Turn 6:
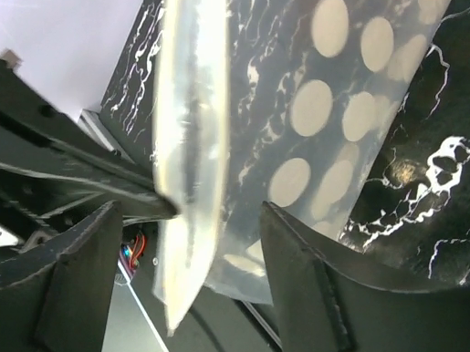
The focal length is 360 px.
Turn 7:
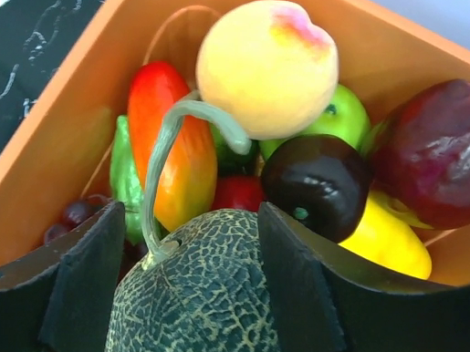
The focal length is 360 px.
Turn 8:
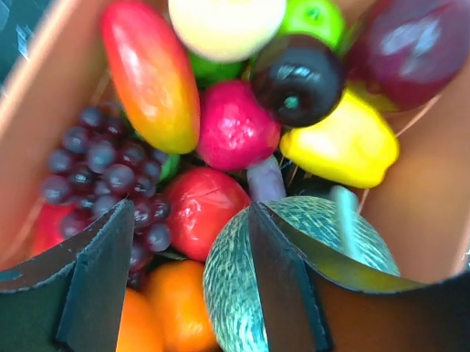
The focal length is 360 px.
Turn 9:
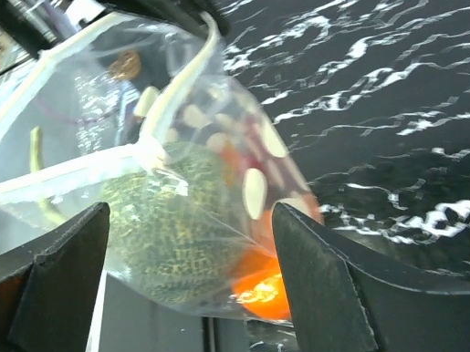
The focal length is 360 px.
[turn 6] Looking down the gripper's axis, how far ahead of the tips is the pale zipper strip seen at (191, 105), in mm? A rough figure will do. The approach-axis offset between the TCP and the pale zipper strip seen at (191, 105) is 24 mm.
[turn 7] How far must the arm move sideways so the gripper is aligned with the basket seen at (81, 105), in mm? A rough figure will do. To be in line with the basket seen at (81, 105), the fingertips should slide 62 mm left.
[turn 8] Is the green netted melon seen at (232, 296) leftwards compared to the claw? nope
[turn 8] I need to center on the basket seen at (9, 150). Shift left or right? Relative to the gripper, the basket seen at (9, 150) is on the left.
